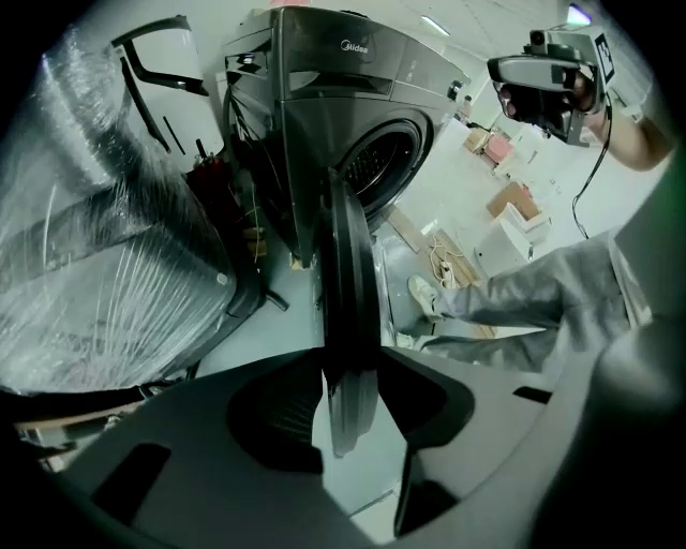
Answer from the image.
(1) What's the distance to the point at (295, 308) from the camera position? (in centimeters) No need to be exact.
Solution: 72 centimeters
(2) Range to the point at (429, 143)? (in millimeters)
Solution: 437 millimeters
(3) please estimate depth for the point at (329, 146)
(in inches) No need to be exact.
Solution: 10 inches
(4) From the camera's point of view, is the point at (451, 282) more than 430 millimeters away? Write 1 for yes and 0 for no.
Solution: 1
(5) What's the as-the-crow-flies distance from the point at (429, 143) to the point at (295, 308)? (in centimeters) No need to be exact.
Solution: 86 centimeters
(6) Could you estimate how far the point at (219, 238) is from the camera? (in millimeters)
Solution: 443 millimeters
